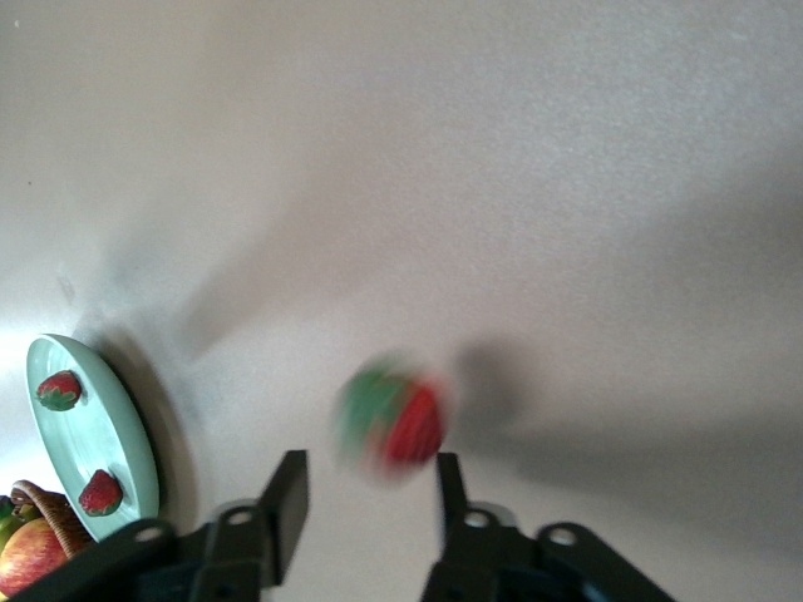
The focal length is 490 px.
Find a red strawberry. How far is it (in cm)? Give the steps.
Location: (395, 434)
Edge pixels: (371, 460), (410, 373)
Apparent size = √((410 - 371)² + (460 - 373)²) = 95 px
True size ≈ 3.1 cm
Depth = focal length · true size / apparent size = 490 · 3.1 / 95 = 16.0 cm
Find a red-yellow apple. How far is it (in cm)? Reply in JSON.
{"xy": [33, 553], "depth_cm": 45.2}
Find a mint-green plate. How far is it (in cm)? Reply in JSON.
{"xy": [87, 433], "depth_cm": 45.9}
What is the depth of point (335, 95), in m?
0.181
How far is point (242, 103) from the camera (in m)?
0.213
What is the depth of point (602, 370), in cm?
14.5
